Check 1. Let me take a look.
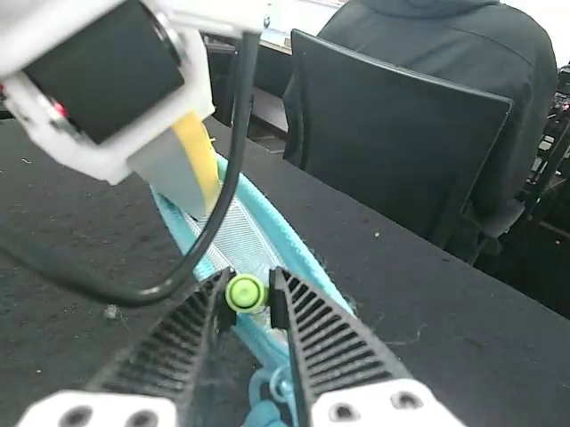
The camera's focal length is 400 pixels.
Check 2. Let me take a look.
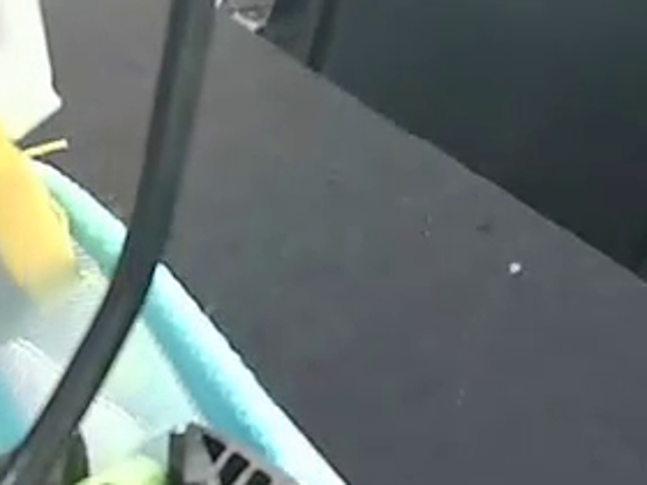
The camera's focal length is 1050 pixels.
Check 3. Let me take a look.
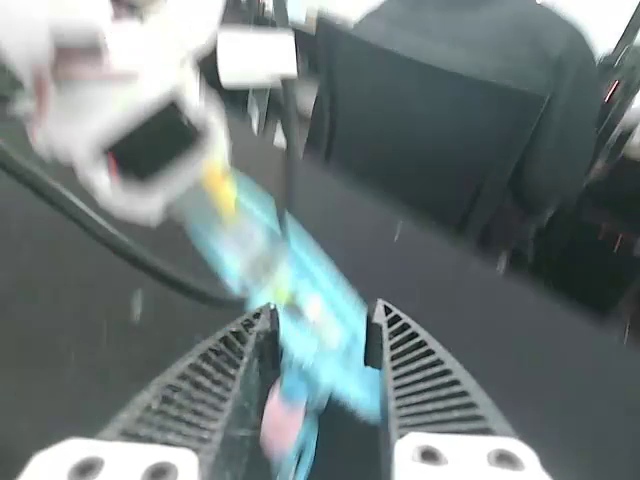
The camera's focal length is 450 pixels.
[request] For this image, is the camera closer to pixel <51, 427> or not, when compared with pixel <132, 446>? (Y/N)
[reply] N
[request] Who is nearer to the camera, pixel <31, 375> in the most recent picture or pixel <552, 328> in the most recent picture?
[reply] pixel <31, 375> in the most recent picture
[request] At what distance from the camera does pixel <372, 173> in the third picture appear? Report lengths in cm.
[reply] 84.8 cm
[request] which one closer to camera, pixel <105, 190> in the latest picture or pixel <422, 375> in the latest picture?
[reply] pixel <422, 375> in the latest picture
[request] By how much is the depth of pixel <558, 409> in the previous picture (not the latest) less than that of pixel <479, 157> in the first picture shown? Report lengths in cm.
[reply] 23.3 cm
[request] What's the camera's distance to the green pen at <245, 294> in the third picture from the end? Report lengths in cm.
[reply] 12.4 cm
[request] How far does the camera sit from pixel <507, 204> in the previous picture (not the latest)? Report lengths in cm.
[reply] 52.6 cm
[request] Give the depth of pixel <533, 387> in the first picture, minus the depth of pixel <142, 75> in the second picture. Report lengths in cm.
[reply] -20.7 cm
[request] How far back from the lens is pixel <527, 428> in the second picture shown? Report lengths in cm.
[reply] 39.9 cm
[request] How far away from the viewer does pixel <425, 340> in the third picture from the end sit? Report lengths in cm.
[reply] 34.7 cm
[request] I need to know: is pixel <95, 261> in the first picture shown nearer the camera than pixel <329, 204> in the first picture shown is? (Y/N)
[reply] Y
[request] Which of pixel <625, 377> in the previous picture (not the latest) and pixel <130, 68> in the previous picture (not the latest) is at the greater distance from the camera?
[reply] pixel <130, 68> in the previous picture (not the latest)
